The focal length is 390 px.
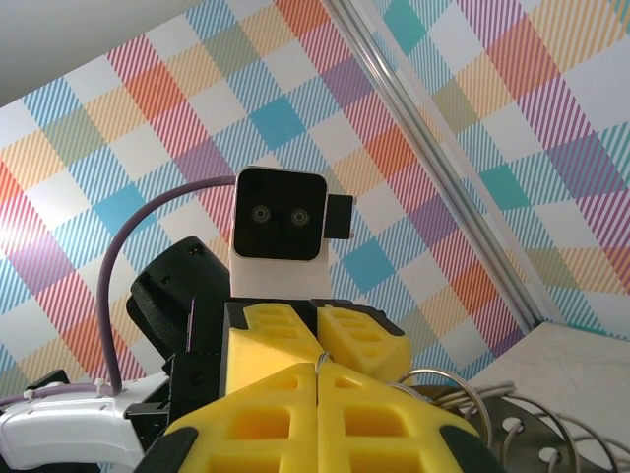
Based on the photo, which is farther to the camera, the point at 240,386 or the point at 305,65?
the point at 305,65

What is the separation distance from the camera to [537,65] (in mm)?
513

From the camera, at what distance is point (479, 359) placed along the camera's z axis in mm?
844

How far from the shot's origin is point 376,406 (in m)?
0.070

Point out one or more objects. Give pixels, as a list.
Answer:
- keyring (512, 434)

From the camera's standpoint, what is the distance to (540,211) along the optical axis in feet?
2.169

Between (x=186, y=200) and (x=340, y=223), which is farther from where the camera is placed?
(x=186, y=200)

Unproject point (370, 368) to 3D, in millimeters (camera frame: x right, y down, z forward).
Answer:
(16, 35, 103)

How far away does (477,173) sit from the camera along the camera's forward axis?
2.477ft

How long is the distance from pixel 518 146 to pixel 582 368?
37.6 cm

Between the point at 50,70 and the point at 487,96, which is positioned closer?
the point at 487,96

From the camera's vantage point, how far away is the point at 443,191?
83.6 centimetres

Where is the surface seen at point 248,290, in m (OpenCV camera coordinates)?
(-0.029, 0.025, 0.183)

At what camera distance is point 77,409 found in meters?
0.311

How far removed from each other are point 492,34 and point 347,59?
1.104ft

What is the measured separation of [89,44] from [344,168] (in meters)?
0.661

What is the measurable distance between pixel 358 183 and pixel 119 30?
2.186 feet

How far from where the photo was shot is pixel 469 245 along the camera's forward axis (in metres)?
0.847
